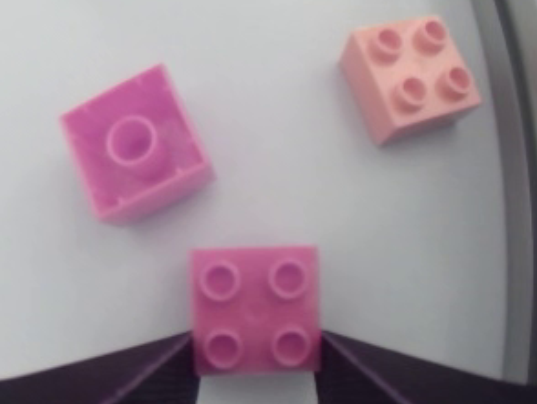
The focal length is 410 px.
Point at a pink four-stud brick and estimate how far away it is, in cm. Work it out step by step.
Location: (256, 309)
Edge pixels: (192, 311), (317, 307)
Apparent span = √((317 - 192)² + (311 - 307)²) = 125 px
Real span ≈ 3.0 cm
Depth = focal length · real span / apparent span = 410 · 3.0 / 125 = 9.8 cm
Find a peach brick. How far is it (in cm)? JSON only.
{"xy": [411, 81], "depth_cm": 10.3}
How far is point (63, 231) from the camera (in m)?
0.118
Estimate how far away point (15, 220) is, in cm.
11.8
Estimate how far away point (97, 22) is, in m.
0.125
